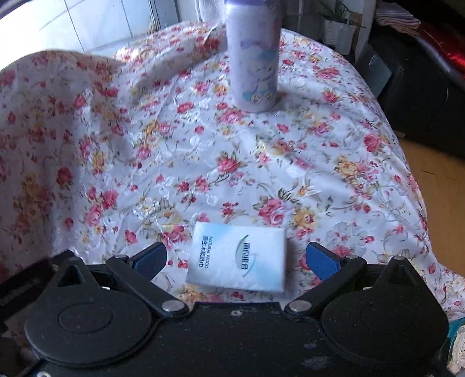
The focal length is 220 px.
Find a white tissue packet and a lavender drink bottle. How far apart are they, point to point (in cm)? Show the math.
White tissue packet: pixel (233, 257), depth ≈ 14.8 cm
Lavender drink bottle: pixel (252, 21), depth ≈ 16.3 cm
Gap in the image plane ≈ 21.2 cm
Depth gap = 16.3 - 14.8 = 1.5 cm
Distance = √(gap in the image plane² + depth gap²) = √(21.2² + 1.5²) = 21.3 cm
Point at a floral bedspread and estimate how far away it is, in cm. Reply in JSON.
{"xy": [131, 148], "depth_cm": 25.1}
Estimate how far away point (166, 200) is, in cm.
20.7
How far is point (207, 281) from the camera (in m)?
0.14
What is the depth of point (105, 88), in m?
0.29
